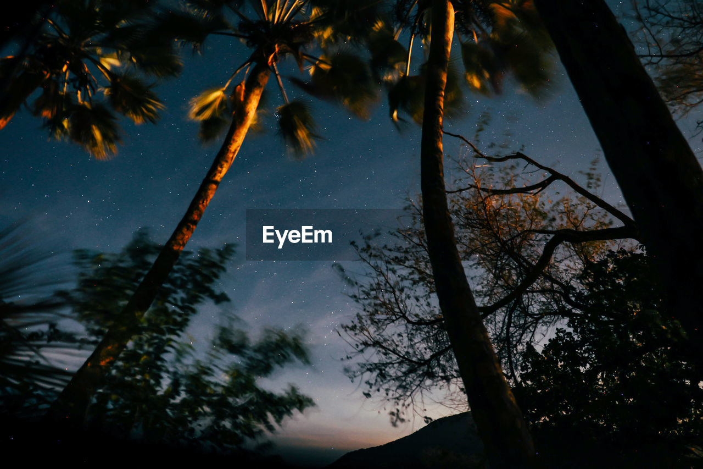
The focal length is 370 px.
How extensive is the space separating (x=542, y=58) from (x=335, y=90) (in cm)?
421

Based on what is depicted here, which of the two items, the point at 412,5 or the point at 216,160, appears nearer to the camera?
the point at 216,160

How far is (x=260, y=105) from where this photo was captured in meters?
9.22

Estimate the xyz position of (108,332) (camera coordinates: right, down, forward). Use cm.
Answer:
(-142, 57, 218)

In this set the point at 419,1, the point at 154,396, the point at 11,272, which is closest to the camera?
the point at 11,272

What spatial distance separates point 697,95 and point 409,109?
4.79 meters

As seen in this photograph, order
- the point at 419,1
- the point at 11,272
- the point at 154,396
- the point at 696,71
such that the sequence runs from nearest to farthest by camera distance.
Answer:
the point at 11,272, the point at 154,396, the point at 696,71, the point at 419,1

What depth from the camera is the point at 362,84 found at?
325 inches

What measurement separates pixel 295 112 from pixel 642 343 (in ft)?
24.1

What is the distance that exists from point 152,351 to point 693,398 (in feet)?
15.9

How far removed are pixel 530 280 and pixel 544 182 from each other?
155 cm

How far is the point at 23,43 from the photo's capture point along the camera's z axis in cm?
113

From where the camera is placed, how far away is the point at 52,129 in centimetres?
875

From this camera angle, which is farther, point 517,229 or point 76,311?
point 517,229

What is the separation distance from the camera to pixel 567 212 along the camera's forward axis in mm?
6285

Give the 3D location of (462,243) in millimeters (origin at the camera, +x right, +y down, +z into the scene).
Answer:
(1970, 156, 6648)

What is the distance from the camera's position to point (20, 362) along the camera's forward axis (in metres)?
1.37

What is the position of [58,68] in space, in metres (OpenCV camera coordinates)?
(-6.07, -3.44, 7.73)

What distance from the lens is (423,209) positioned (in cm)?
434

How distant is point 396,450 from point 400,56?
9.43 meters

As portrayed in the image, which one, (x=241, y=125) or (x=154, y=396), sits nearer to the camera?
(x=154, y=396)

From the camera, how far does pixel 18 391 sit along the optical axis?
1345mm

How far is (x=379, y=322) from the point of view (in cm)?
671
